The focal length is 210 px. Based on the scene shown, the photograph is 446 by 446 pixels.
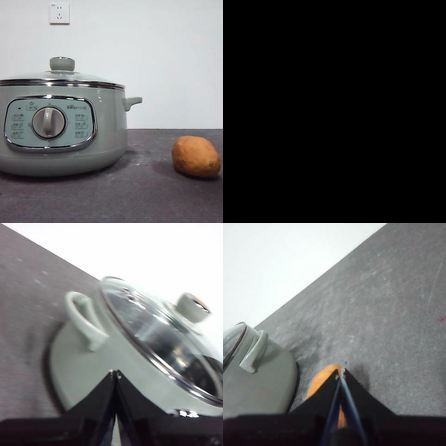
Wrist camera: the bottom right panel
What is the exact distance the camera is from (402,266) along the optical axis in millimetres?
419

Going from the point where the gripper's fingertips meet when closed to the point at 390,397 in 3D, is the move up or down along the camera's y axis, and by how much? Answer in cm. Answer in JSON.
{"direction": "down", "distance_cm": 4.9}

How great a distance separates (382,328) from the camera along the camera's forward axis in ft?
1.109

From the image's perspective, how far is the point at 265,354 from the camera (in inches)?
13.89

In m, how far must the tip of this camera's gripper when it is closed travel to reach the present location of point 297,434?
0.082

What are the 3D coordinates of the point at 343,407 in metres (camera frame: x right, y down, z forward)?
(0.005, 0.040, 0.113)

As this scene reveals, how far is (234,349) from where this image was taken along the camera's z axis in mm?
324

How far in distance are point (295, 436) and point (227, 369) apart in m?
0.289

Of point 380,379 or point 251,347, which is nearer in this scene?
point 380,379

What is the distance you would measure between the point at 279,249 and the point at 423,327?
65.3 cm

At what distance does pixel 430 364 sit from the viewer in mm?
236

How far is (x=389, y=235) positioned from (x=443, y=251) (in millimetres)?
263

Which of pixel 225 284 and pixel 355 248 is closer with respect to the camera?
pixel 355 248

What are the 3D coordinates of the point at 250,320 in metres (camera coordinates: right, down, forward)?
(-0.399, -0.067, 1.010)

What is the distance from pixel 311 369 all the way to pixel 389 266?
0.923 ft

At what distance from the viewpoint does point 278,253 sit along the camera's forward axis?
775 millimetres

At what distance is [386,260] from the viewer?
488 millimetres

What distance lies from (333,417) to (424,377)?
0.171 meters

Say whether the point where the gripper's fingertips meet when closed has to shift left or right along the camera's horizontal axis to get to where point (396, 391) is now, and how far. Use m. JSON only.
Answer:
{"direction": "right", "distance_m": 0.069}

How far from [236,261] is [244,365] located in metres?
0.641

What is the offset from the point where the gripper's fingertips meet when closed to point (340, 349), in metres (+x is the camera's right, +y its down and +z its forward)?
(0.007, 0.002, 0.251)

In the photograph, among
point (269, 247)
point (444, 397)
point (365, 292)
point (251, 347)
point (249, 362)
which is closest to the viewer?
point (444, 397)

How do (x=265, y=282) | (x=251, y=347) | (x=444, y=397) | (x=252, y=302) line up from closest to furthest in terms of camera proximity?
1. (x=444, y=397)
2. (x=251, y=347)
3. (x=265, y=282)
4. (x=252, y=302)

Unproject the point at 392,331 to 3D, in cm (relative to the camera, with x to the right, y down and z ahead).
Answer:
(8.7, -0.4, 31.7)

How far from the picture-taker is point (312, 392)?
24.7 centimetres

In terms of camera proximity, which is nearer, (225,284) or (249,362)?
(249,362)

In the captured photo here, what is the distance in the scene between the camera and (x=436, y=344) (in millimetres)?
247
